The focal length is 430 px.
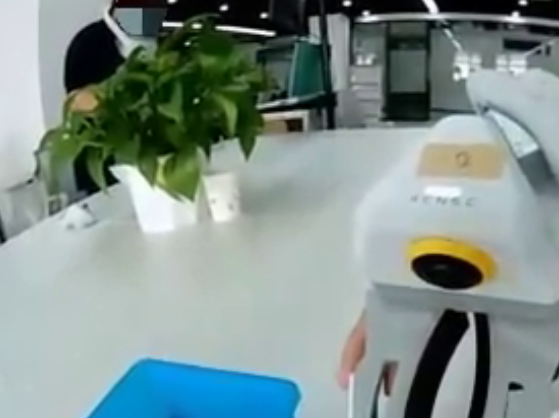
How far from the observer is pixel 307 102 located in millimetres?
1836

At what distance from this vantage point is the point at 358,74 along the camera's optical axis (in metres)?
5.592

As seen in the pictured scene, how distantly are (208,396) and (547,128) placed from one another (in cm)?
23.6

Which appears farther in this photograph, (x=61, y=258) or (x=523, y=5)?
(x=523, y=5)

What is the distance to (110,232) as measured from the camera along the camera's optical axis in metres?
0.794

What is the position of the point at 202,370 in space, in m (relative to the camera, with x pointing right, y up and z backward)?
(-0.052, -0.095, -0.250)

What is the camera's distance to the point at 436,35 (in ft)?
16.724

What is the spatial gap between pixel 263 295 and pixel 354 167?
0.629 meters

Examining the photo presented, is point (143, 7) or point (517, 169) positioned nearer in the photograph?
point (517, 169)

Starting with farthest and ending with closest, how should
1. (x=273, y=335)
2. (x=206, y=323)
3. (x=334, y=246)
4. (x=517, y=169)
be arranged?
(x=334, y=246) > (x=206, y=323) > (x=273, y=335) > (x=517, y=169)

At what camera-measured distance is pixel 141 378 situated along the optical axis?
261mm

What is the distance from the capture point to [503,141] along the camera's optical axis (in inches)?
4.70

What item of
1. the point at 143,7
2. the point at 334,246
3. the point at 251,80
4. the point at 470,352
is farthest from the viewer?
the point at 143,7

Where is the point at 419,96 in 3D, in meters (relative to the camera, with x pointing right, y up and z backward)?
(1.729, 1.534, -5.307)

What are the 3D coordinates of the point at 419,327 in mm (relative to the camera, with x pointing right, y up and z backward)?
(56, -47, -160)

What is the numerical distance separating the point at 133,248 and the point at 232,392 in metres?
0.478

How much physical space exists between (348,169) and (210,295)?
0.613m

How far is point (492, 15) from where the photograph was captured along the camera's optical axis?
4.772m

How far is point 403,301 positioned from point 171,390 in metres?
0.179

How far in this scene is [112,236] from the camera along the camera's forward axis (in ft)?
2.504

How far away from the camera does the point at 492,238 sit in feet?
0.351

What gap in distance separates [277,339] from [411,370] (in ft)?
0.715

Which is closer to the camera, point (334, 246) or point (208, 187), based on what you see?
point (334, 246)
